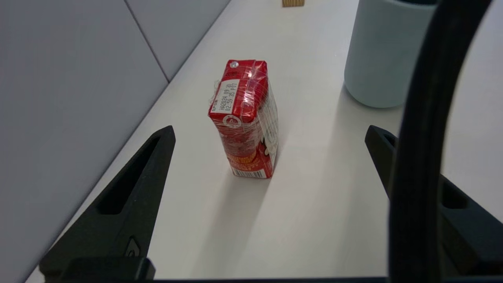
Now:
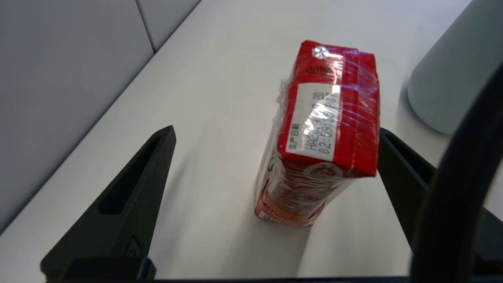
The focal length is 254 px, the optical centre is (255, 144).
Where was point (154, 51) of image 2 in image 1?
[168, 81]
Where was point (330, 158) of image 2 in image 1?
[230, 112]
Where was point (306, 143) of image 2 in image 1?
[219, 107]
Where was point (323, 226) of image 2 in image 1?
[279, 179]
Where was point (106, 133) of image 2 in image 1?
[139, 137]
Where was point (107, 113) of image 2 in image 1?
[139, 125]
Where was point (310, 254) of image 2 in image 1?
[269, 196]
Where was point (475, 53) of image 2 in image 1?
[360, 49]
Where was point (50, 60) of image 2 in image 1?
[106, 93]
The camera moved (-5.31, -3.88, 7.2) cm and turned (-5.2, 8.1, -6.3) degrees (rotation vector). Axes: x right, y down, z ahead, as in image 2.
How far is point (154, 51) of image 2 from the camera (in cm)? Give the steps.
Same point in image 1: (168, 81)
Lens distortion: small
Corrected for the turn = (168, 81) rotated by (5.2, -8.1, 6.3) degrees = (132, 39)
Shift in x = 132 - 154 = -22 px
Pixels from centre = 132 - 255 = -123 px
Depth = (focal length * move right - pixels from centre * move ahead) / shift = (254 * (-5.31) - (-123) * 7.2) / (-22) = (-1348.74 - (-885.6)) / (-22) = -463.14 / (-22) = 21.1 cm
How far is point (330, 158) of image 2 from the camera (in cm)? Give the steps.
Same point in image 1: (230, 112)
Lens distortion: small
Corrected for the turn = (230, 112) rotated by (5.2, -8.1, 6.3) degrees = (197, 83)
Shift in x = 197 - 330 = -133 px
Pixels from centre = 197 - 255 = -58 px
Depth = (focal length * move right - pixels from centre * move ahead) / shift = (254 * (-5.31) - (-58) * 7.2) / (-133) = (-1348.74 - (-417.6)) / (-133) = -931.14 / (-133) = 7.0 cm
